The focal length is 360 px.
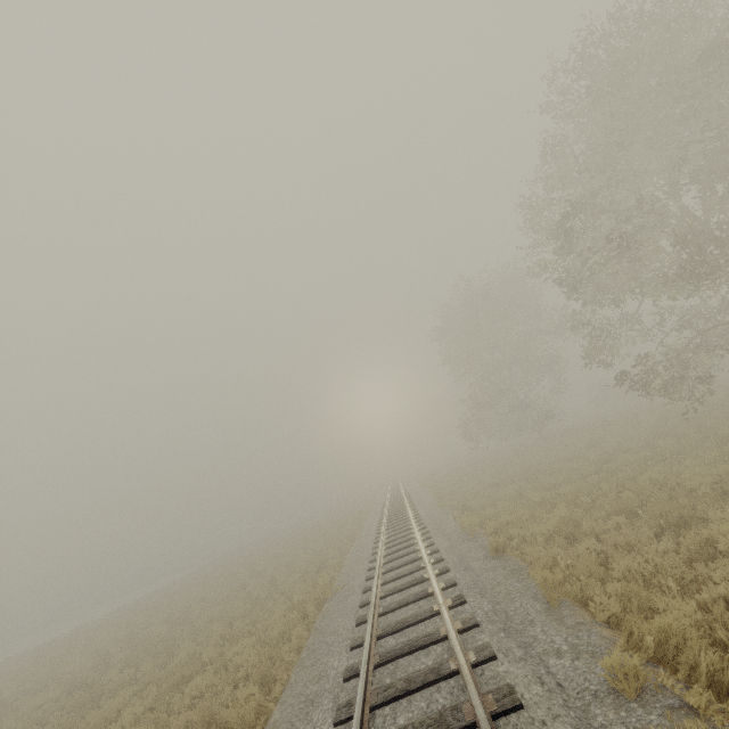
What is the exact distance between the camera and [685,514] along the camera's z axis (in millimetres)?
7781

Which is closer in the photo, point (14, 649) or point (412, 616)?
point (412, 616)

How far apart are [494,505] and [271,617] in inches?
389

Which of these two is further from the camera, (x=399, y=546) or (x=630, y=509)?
(x=399, y=546)

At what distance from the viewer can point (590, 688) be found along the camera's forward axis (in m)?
4.27

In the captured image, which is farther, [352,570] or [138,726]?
[352,570]

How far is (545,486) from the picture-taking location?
51.3ft

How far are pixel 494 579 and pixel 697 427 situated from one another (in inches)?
532

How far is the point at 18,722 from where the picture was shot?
38.7 feet

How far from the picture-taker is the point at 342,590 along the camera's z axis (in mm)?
12016

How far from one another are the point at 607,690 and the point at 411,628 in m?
3.80

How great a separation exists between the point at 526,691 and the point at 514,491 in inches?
521

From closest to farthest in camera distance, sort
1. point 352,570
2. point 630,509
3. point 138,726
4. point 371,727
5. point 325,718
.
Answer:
point 371,727 < point 325,718 < point 138,726 < point 630,509 < point 352,570

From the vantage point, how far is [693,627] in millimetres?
4578

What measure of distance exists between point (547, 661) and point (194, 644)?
44.1 ft

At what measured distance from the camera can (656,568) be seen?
6.29 m

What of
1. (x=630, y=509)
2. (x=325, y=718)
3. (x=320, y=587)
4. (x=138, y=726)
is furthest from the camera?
(x=320, y=587)

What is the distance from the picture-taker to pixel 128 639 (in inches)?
726

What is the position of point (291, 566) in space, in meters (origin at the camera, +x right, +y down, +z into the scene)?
(-4.02, 11.08, 19.97)

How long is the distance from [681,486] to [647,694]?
290 inches

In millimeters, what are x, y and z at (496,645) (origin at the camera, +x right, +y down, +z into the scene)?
(1998, 4264, 5535)
